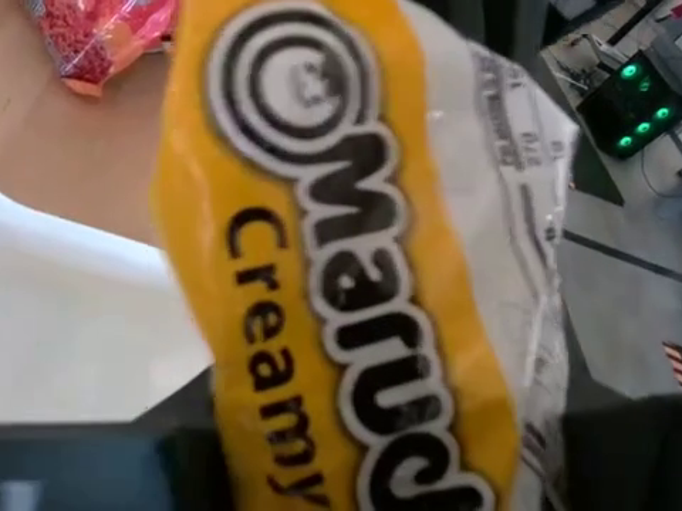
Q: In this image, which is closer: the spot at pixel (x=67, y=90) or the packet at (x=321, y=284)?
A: The packet at (x=321, y=284).
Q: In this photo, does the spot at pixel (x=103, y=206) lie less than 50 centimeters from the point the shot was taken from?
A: Yes.
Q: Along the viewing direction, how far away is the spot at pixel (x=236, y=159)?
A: 4.9 centimeters.
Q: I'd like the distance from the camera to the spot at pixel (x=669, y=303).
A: 234.5 centimeters.
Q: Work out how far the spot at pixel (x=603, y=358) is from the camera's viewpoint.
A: 185.6 centimeters.
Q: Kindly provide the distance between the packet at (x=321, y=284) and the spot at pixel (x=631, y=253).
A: 281.5 centimeters.
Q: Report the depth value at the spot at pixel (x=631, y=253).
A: 245.0 centimeters.
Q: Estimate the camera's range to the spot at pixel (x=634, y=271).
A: 236.2 centimeters.
